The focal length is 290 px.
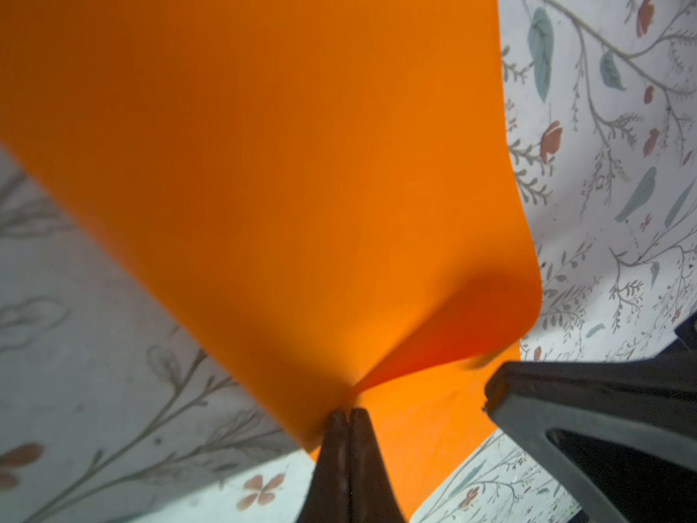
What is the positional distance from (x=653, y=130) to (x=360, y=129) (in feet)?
0.495

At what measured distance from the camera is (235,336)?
0.069 meters

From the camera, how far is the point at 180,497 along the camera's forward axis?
0.257ft

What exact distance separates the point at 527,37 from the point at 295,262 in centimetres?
8.6

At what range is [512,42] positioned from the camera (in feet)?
0.256

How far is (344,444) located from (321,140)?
70 mm

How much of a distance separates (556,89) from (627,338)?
0.216 meters

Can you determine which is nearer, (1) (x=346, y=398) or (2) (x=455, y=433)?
(1) (x=346, y=398)

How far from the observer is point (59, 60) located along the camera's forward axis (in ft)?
0.137

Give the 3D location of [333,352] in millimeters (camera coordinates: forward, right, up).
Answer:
(84, -4, -24)

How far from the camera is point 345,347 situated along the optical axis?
0.279 ft

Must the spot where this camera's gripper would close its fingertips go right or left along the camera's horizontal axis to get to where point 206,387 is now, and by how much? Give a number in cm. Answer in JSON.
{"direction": "left", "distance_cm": 3.4}

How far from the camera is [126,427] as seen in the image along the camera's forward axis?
0.215ft

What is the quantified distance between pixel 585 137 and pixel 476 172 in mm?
57

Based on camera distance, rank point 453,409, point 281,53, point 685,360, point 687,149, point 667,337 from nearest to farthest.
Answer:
point 281,53
point 685,360
point 453,409
point 687,149
point 667,337

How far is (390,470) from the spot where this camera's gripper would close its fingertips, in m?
0.043

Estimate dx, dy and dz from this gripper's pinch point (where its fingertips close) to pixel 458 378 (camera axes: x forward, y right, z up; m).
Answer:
(0.022, 0.044, 0.007)

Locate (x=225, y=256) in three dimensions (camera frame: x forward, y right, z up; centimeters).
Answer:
(6.1, -2.6, 0.1)

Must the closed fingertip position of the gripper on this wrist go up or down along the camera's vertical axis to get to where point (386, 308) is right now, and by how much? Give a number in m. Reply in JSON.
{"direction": "up", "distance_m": 0.037}

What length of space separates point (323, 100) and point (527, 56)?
0.065 m

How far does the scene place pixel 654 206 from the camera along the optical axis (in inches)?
6.26

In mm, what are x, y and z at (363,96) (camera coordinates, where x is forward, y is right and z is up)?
(64, 3, 34)

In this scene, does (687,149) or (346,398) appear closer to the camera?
(346,398)

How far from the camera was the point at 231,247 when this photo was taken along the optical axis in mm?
61

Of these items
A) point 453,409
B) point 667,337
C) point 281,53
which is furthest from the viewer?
point 667,337

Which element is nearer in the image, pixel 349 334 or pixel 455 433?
pixel 349 334

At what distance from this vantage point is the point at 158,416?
0.223 ft
